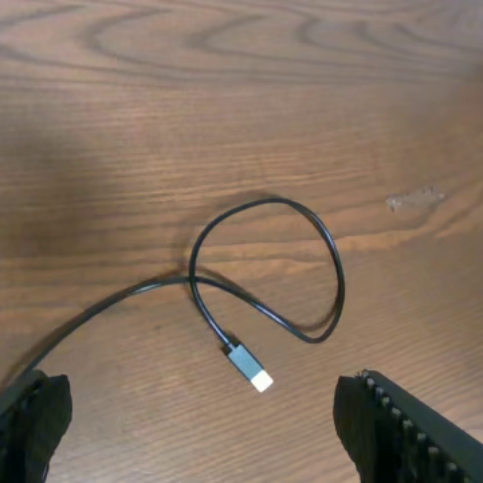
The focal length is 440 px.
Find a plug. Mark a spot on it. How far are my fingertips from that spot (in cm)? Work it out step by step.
Where the fingertips would meet: at (201, 396), depth ≈ 9.5 cm
Plug: at (248, 366), depth ≈ 31.6 cm
Ahead = object depth - fingertip depth = 31.6 - 9.5 = 22.1 cm
Right of the fingertips ≈ 3.2 cm
Down from the fingertips ≈ 5.7 cm
Distance = √(ahead² + right² + down²) = √(22.1² + 3.2² + 5.7²) = 23.0 cm
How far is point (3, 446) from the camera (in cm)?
7.7
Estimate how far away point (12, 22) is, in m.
0.37
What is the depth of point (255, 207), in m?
0.38
